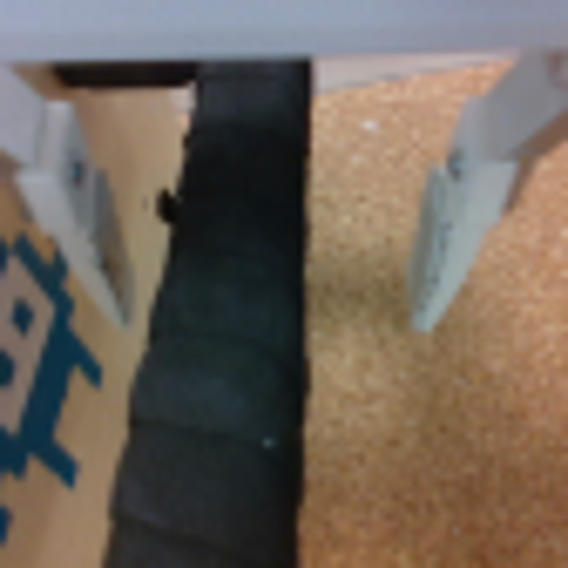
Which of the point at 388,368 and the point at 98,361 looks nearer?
the point at 98,361

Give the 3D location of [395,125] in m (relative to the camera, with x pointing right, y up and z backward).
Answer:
(0.057, 0.087, -0.386)

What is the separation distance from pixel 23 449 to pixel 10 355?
0.078 ft

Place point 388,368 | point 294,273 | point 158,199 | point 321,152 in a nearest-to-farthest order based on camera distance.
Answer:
1. point 294,273
2. point 158,199
3. point 388,368
4. point 321,152

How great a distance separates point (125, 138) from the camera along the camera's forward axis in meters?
0.259

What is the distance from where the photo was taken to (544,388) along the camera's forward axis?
0.896 ft

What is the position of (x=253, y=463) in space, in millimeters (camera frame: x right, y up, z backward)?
(-6, -27, -106)

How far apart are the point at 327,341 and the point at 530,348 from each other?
83 millimetres

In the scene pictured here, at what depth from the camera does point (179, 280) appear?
0.130m

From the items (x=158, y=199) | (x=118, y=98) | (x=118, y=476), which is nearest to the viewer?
(x=118, y=476)

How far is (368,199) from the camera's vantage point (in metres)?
0.356

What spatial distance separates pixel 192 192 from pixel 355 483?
0.158m

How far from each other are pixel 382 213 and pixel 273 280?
0.227 m

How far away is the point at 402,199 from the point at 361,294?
0.199ft

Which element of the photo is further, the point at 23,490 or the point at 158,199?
the point at 23,490

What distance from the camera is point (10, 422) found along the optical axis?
174mm

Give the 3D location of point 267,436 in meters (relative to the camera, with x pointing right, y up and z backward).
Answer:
(-0.004, -0.023, -0.109)

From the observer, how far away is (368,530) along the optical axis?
0.254m

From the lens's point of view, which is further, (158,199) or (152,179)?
(152,179)

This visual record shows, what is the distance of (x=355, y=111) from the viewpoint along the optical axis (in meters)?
0.401

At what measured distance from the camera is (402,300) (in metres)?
0.313

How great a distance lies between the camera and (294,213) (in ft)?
0.465

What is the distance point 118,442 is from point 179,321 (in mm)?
121
